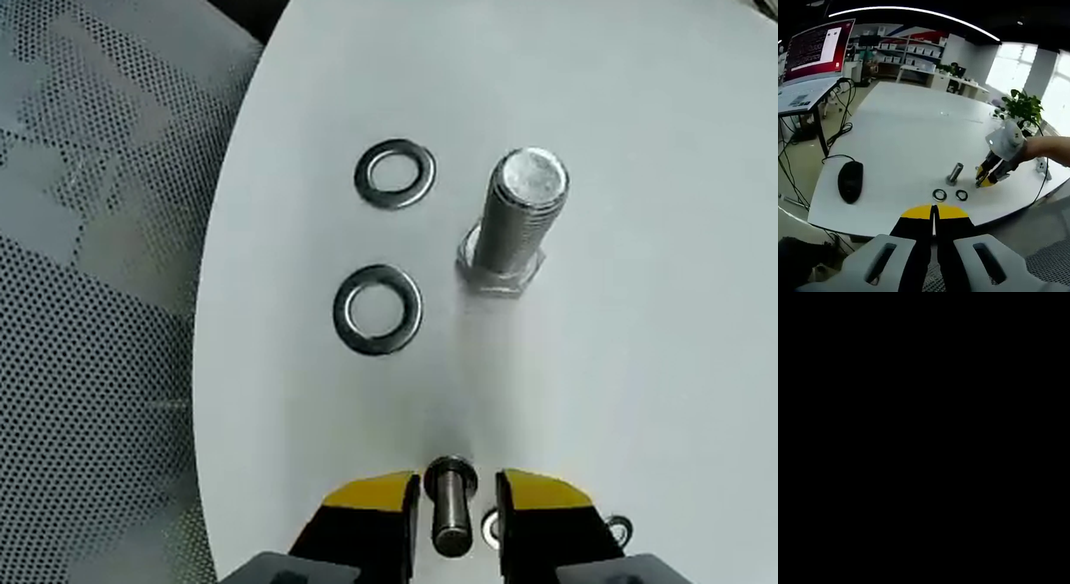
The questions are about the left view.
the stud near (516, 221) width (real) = 1.8 cm
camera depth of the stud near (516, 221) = 8.8 cm
